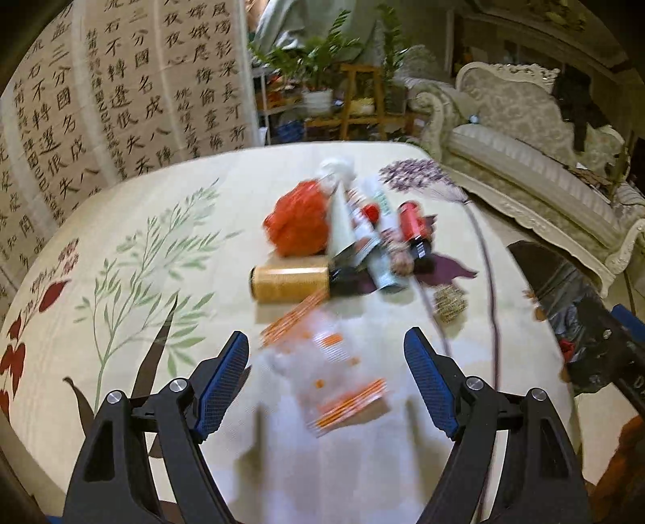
[request] Is the orange plastic bag at column 296, row 226 small enough across to fit a 2.6 centimetres opening?
[reply] nope
[request] At what distance from the camera does the orange plastic bag at column 296, row 226 appear?
[reply] Estimated at 18.0 centimetres.
[request] Depth reading at the gold can at column 287, row 279?
[reply] The gold can at column 287, row 279 sits about 15.8 centimetres away.
